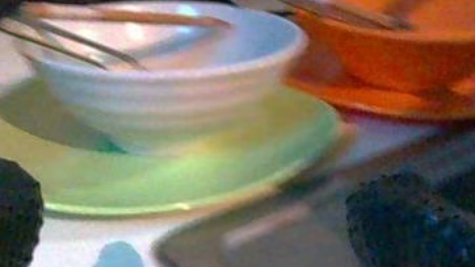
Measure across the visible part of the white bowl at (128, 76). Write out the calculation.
Real span: about 12.5 cm
Endpoints: (40, 76), (282, 76)
Apparent span = 282 - 40 = 242 px
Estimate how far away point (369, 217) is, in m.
0.095
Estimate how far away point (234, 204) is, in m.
0.262
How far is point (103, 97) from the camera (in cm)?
25.9
